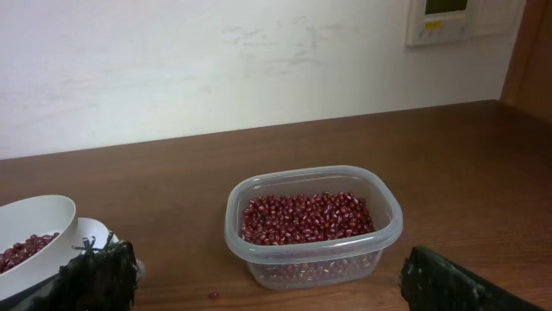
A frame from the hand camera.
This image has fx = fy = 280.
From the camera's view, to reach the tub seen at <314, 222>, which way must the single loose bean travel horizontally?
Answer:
Right
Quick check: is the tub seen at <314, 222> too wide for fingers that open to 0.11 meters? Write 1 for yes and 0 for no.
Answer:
1
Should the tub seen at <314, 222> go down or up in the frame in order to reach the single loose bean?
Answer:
Down
